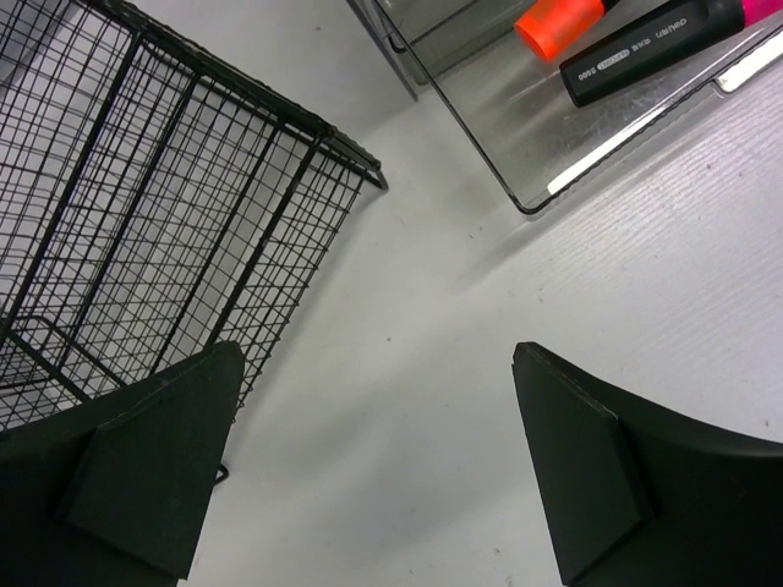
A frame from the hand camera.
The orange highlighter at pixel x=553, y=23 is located 18.1cm from the end effector's fingertips.
